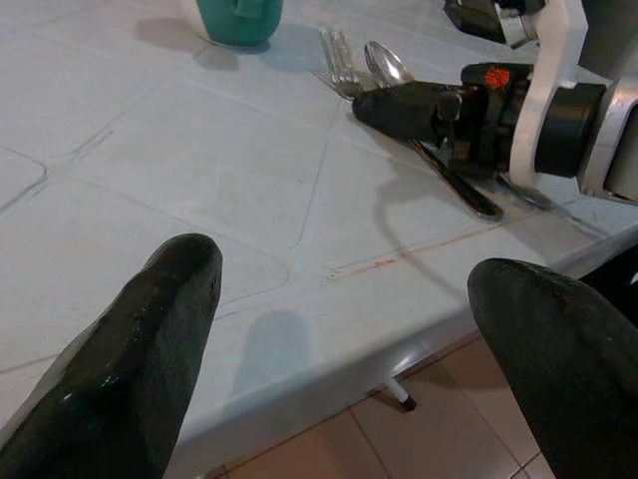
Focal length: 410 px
Prompt: Compare the depth of the spot at (x=25, y=24) and the spot at (x=466, y=147). Which is farther?
Response: The spot at (x=25, y=24)

Prompt: How far does the spot at (x=272, y=148) lie from the point of view of this shot? Roughly is fine.
Response: About 22 centimetres

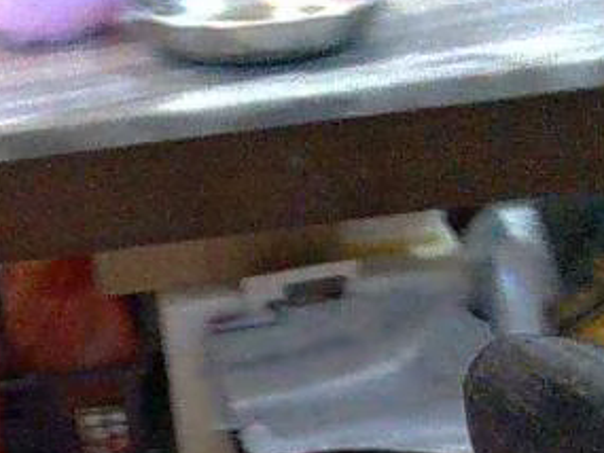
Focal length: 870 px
Prompt: Compare the depth of the spot at (x=47, y=288) and the spot at (x=361, y=13). Which is farther?
Response: The spot at (x=47, y=288)

Prompt: How far does the spot at (x=325, y=299) lie from the point of view of this shot? Roughly is fine.
Response: About 103 centimetres

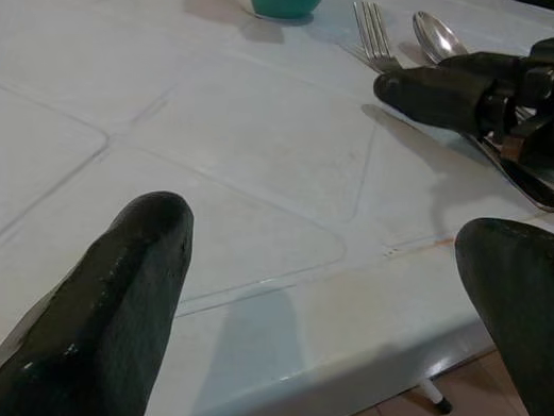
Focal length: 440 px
Prompt: Compare the depth of the spot at (x=427, y=102) and the spot at (x=401, y=208). Which is farther?
Response: The spot at (x=427, y=102)

Prompt: How far does the spot at (x=386, y=79) lie from the point of view of this shot? Roughly is fine.
Response: About 24 centimetres

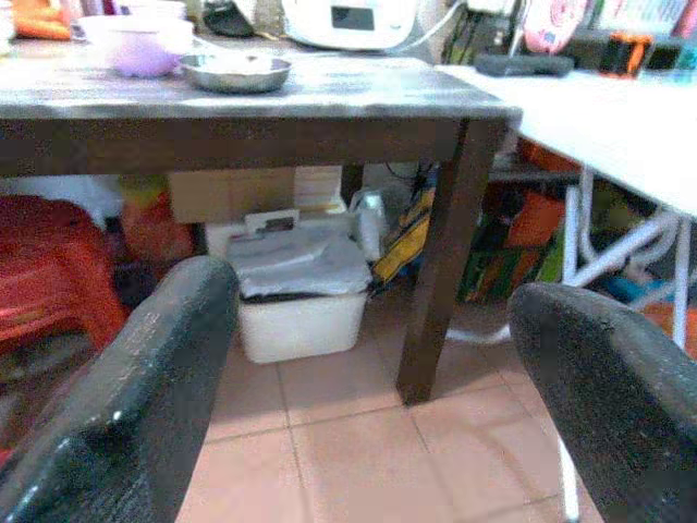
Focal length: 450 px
Prompt: Compare the depth of the spot at (x=205, y=323) and the spot at (x=621, y=22). Which is farther?
Response: The spot at (x=621, y=22)

Prompt: How far does the spot at (x=587, y=337) lie from the point of view of this shot? Roughly is fine.
Response: About 8 centimetres

